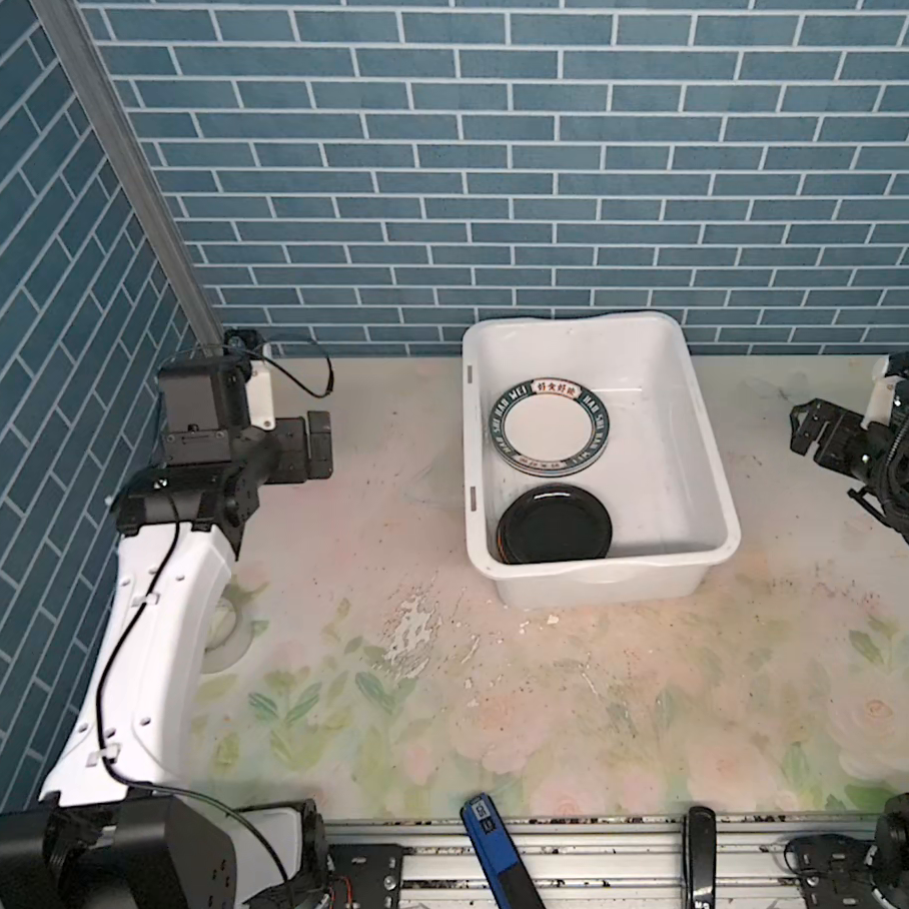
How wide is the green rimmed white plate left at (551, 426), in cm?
18.6
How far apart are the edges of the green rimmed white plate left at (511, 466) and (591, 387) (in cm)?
18.6
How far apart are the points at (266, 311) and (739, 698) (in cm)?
91.8
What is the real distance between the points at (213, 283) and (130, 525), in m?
0.739
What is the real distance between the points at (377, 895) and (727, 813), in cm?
37.9
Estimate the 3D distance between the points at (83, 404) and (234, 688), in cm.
38.9
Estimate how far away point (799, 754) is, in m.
0.841
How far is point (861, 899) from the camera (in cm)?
74.1
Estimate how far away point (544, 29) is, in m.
0.862
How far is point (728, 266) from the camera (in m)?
1.135
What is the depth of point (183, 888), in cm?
39.7
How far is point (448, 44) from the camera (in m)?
0.878
